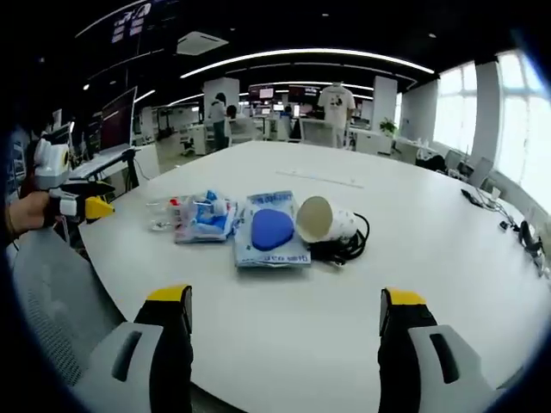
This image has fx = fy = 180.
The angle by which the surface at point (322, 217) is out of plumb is 19°.
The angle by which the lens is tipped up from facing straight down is 60°.
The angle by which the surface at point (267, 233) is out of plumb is 86°.
